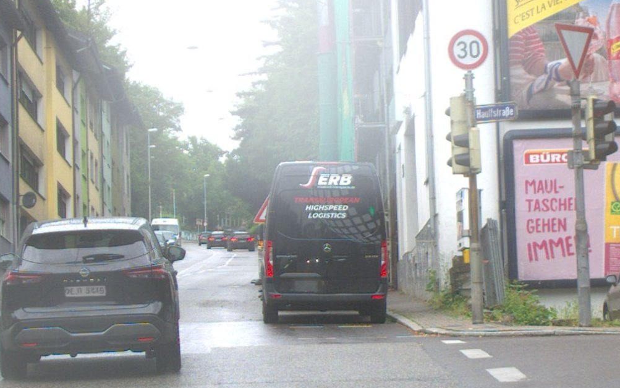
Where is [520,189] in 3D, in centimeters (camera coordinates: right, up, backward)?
(378, 8, -3833)

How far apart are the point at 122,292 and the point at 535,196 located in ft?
62.0

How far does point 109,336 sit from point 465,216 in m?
18.8

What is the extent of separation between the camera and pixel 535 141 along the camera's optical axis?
38282mm

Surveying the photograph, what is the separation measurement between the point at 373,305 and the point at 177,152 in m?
14.0

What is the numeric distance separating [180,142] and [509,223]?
1515cm

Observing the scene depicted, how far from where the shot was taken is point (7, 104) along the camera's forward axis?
7004 cm

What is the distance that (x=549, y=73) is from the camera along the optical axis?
38.6m

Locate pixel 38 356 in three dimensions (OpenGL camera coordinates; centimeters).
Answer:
(-261, -155, -2025)

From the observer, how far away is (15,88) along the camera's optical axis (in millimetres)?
71632

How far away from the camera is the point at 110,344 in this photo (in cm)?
2016

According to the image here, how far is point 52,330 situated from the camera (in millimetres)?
20150

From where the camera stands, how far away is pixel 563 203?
38.2 m

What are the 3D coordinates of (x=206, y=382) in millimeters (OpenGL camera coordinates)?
(-982, -1785, -20158)

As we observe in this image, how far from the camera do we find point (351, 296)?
3302 cm

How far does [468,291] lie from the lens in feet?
116
